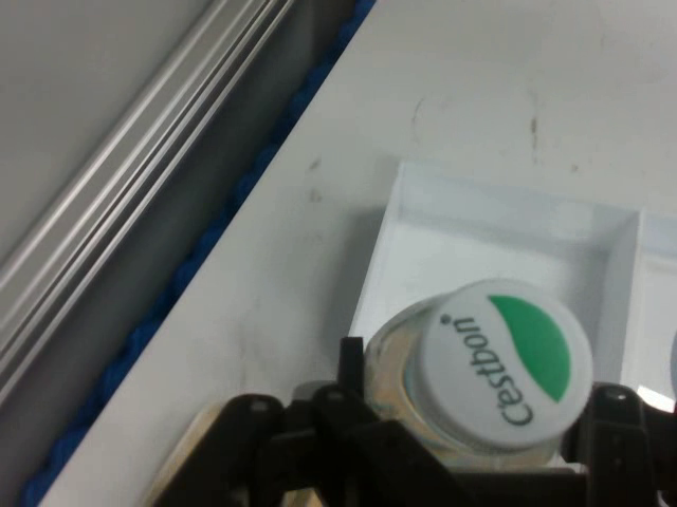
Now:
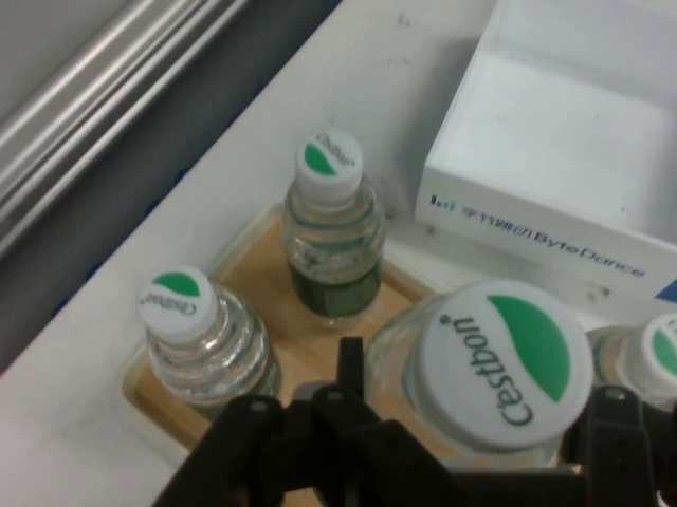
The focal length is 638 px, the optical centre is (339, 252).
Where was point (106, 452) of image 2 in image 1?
out of view
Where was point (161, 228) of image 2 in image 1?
[106, 443]
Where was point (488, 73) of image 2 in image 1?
[396, 240]
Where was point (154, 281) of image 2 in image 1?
out of view
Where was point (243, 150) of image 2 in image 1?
[178, 348]
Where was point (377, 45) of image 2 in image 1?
[293, 224]
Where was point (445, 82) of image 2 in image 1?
[359, 254]
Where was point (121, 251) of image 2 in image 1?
[70, 473]
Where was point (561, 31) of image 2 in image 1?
[455, 199]
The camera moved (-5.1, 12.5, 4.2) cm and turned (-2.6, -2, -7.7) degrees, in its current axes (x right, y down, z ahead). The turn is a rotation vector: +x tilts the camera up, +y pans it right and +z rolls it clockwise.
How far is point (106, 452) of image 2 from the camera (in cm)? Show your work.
In image 1: out of view, so can't triangulate
Estimated depth: about 42.9 cm
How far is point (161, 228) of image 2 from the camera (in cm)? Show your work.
In image 1: (106, 443)
Lens distortion: small
Without the rotation = (106, 443) rotated by (2.6, 2, 7.7) degrees = (112, 379)
Disparity in y = 379 - 228 = 151 px
Pixels from centre = 379 - 252 = 127 px
Depth = (focal length * move down - pixels from centre * move ahead) / disparity = (638 * 12.5 - 127 * 4.2) / 151 = (7975 - 533.4) / 151 = 7441.6 / 151 = 49.3 cm
